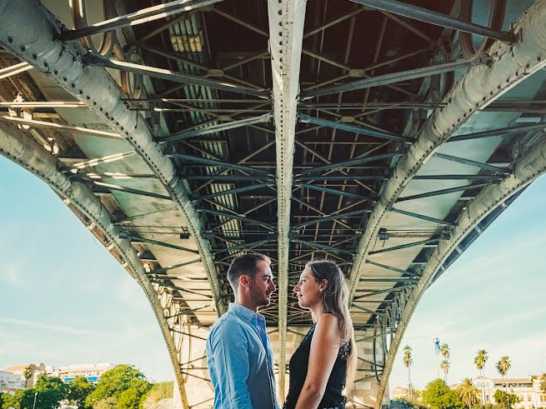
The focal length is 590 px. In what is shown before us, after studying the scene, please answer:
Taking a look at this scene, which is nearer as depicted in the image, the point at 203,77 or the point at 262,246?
the point at 203,77

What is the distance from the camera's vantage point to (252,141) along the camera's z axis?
49.3 feet

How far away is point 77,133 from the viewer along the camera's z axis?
12972 millimetres

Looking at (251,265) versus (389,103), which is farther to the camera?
(389,103)

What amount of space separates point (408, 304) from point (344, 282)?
2016 centimetres

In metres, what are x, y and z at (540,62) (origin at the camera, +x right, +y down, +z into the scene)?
(3.40, -1.80, 7.41)

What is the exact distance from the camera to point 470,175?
13991mm

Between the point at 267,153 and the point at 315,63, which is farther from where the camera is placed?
the point at 267,153

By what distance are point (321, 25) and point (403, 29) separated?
1.88 meters

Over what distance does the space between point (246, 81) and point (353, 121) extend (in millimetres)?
2431

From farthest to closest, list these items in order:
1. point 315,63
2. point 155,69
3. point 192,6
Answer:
point 315,63
point 155,69
point 192,6

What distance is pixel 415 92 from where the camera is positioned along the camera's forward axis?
12418 mm

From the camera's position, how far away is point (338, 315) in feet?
10.7

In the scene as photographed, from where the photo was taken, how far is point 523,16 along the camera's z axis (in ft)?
25.0

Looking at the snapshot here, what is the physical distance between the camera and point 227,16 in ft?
31.2

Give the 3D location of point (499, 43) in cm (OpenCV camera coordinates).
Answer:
(314, -223, 808)

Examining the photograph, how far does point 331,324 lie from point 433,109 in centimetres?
888

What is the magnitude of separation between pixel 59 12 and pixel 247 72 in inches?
158

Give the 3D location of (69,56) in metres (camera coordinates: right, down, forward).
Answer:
(-2.75, -2.01, 8.10)

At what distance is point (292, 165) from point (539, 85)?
5.09m

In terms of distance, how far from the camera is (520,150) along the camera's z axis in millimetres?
13418

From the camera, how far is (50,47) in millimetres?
7693

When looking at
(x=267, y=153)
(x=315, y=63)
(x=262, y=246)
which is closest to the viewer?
(x=315, y=63)
